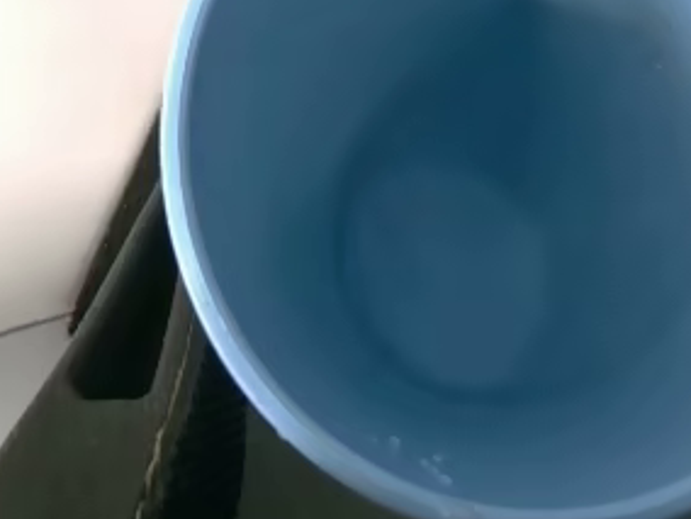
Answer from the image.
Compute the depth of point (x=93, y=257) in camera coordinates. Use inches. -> 23.7 inches.
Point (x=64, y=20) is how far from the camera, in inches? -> 16.3 inches.
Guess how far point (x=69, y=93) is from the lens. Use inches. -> 18.1 inches.
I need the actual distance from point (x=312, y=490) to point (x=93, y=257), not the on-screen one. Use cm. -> 24.8 centimeters.
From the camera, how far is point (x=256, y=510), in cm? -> 52.2 centimeters.
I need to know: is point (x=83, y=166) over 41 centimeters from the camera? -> Yes.
